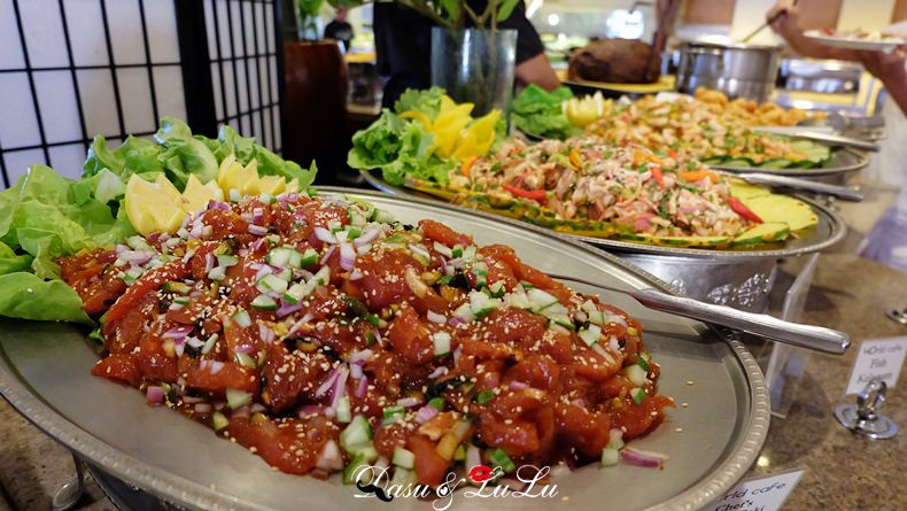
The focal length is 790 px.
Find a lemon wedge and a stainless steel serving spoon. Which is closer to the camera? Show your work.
Lemon wedge: pixel (153, 206), depth ≈ 61.9 cm
Stainless steel serving spoon: pixel (735, 319), depth ≈ 52.4 cm
Compare the depths: 52.4 < 61.9
Closer to the camera: stainless steel serving spoon
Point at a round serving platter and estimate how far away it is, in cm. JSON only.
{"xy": [788, 249], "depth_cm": 72.1}
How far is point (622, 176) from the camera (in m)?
0.84
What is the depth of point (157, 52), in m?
0.83
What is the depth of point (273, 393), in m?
0.48
